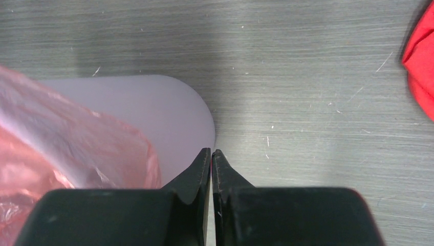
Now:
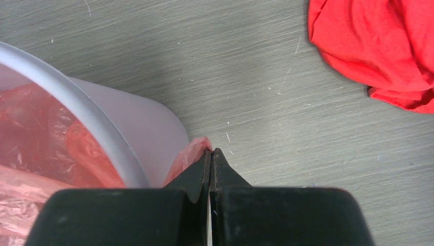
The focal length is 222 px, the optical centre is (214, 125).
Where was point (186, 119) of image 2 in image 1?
[229, 112]
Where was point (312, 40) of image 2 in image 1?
[406, 63]
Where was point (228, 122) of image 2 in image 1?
[272, 126]
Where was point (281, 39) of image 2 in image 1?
[366, 50]
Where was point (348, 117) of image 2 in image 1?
[408, 156]
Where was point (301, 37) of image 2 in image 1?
[392, 54]
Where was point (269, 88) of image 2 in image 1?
[329, 103]
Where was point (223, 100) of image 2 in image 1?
[274, 102]
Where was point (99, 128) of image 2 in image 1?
moved
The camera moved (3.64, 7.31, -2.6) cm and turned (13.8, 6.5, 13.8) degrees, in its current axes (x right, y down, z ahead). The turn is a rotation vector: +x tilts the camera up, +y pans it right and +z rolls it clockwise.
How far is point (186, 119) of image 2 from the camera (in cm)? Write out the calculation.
Match in image 1: (229, 112)
Lens distortion: small
Corrected for the turn = (229, 112) rotated by (-13.8, -6.5, -13.8) degrees = (207, 165)
Parallax in y = 165 - 119 = 46 px
Pixels from centre = 165 - 125 = 40 px
Depth = (focal length × move down - pixels from centre × move ahead) / parallax = (222 × 7.31 - 40 × (-2.6)) / 46 = (1622.82 - (-104)) / 46 = 1726.82 / 46 = 37.5 cm
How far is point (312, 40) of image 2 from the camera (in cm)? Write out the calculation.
Match in image 1: (406, 63)
Lens distortion: small
Corrected for the turn = (406, 63) rotated by (-13.8, -6.5, -13.8) degrees = (346, 85)
Parallax in y = 85 - 40 = 45 px
Pixels from centre = 85 - 125 = -40 px
Depth = (focal length × move down - pixels from centre × move ahead) / parallax = (222 × 7.31 - (-40) × (-2.6)) / 45 = (1622.82 - 104) / 45 = 1518.82 / 45 = 33.8 cm
